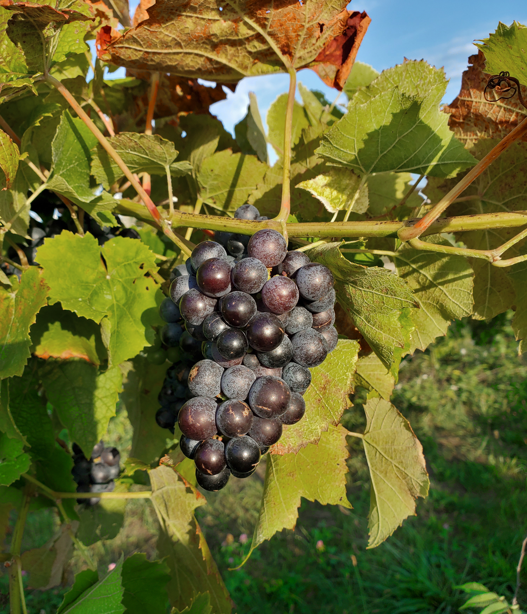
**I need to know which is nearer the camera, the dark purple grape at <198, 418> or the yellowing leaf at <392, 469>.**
the dark purple grape

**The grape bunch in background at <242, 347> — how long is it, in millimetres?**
126 mm

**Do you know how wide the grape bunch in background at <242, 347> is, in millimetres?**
70 mm

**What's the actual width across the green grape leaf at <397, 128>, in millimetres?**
65 mm

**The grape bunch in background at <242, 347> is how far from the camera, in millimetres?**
237 mm

